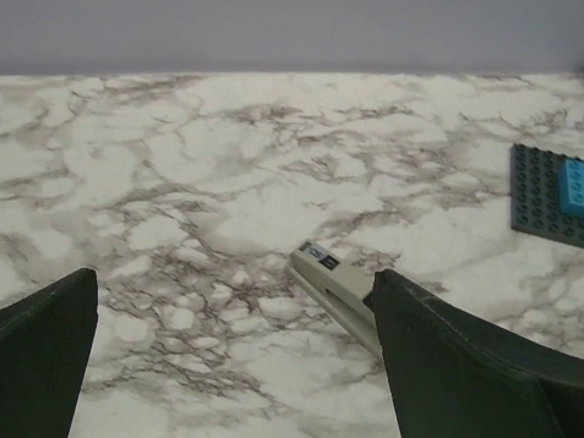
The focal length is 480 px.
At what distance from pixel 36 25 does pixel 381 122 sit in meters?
0.436

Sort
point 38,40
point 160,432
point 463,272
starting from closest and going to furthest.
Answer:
point 160,432 → point 463,272 → point 38,40

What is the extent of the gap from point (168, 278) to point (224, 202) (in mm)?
106

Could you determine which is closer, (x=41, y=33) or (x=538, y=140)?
(x=41, y=33)

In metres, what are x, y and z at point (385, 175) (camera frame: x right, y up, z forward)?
(0.105, 0.049, 0.553)

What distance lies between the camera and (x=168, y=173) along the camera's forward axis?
0.522m

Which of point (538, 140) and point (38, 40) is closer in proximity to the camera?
point (38, 40)

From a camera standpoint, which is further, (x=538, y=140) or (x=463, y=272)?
(x=538, y=140)

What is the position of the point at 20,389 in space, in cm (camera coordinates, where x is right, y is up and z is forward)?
(-5.6, -3.6, 9.5)

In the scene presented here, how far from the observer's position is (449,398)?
94 millimetres

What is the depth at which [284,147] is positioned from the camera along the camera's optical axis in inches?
22.18

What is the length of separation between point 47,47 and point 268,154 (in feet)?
1.025

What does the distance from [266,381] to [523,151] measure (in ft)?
1.345

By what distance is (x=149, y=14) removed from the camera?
0.560 meters

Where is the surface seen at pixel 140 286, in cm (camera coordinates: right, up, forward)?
(-14.2, -6.4, 43.9)

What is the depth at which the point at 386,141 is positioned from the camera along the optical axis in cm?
58.7

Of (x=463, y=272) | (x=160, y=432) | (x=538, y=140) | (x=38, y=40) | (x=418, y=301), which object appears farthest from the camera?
(x=538, y=140)

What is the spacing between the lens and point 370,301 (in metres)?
0.405

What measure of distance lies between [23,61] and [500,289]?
61.8 centimetres

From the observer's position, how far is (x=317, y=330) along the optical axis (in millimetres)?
435

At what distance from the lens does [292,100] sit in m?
0.612

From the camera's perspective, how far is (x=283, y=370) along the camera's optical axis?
0.411 m

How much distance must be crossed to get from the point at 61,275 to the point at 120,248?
0.060 metres
